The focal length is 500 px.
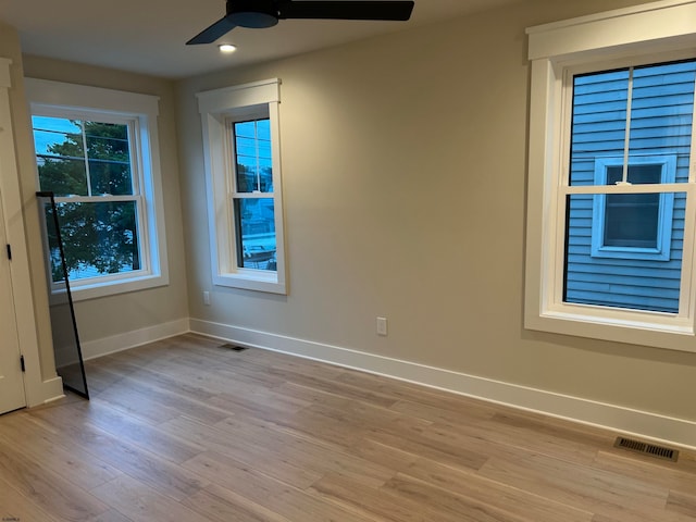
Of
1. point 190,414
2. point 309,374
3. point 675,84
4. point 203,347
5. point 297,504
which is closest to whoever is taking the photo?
point 297,504

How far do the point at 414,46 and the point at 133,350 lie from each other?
3.41 m

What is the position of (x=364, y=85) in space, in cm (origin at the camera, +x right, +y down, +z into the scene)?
(12, -123, 347)

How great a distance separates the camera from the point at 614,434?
9.02ft

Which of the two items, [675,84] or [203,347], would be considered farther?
[203,347]

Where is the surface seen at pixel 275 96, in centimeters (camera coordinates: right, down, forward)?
(-57, -130, 391)

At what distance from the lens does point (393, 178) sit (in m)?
3.44

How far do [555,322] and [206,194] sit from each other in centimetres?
319

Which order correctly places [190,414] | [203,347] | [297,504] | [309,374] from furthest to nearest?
[203,347] > [309,374] > [190,414] > [297,504]

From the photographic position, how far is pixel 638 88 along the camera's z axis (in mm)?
2674

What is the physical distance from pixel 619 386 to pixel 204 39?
280 centimetres

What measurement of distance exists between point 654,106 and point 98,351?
4.41 m

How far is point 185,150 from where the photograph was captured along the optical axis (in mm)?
4680

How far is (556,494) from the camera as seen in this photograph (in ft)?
7.29

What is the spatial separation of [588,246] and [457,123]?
109cm

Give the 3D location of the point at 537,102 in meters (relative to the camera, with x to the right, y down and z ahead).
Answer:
(1.08, -0.90, 2.81)

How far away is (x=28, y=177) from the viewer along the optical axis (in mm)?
3184

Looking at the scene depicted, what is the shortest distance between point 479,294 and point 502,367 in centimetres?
48

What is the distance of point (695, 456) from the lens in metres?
2.51

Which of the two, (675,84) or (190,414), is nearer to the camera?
(675,84)

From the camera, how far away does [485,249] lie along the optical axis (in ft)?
10.2

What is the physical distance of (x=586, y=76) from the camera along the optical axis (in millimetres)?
2803

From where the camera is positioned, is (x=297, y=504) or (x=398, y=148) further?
(x=398, y=148)
